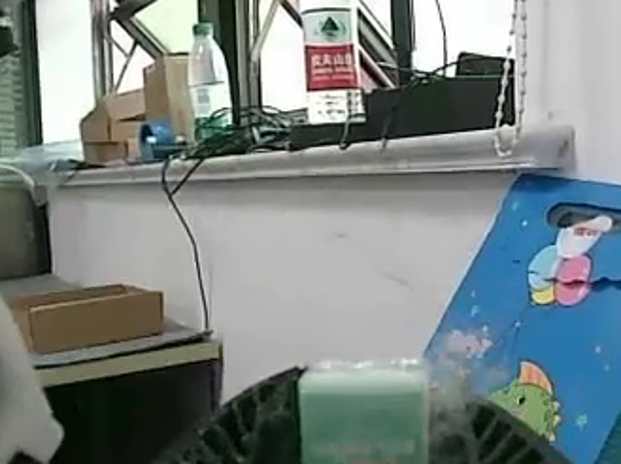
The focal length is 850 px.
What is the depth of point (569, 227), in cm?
59.2
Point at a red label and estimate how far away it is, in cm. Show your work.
Location: (327, 63)
Edges: (306, 66), (355, 66)
Size in pixels = 355 − 306 = 49 px
Physical size ≈ 5.6 cm
Distance from the camera = focal length × physical size ÷ size in pixels = 850 × 5.6 ÷ 49 = 97.1 cm
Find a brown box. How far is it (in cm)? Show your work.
Location: (165, 80)
Edges: (163, 58), (170, 127)
Size in pixels = √((170 − 163)² + (127 − 58)²) = 69 px
Physical size ≈ 11.7 cm
Distance from the camera = focal length × physical size ÷ size in pixels = 850 × 11.7 ÷ 69 = 144.1 cm
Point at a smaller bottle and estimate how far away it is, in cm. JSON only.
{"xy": [206, 61], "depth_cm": 140.2}
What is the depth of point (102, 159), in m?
1.68
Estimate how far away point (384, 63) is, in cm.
105.6
